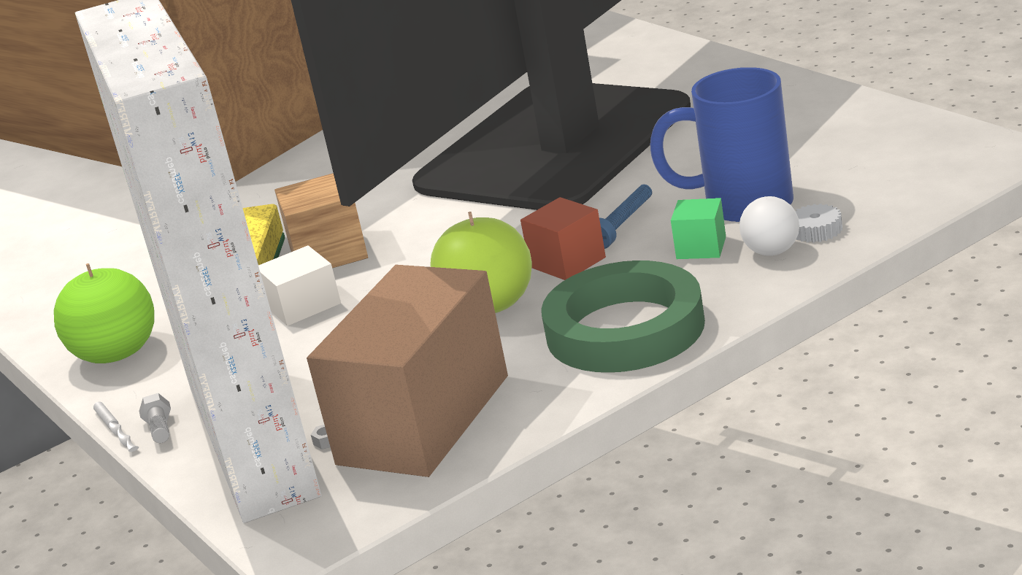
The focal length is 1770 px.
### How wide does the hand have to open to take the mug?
about 10 centimeters

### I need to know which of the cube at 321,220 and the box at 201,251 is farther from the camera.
the cube

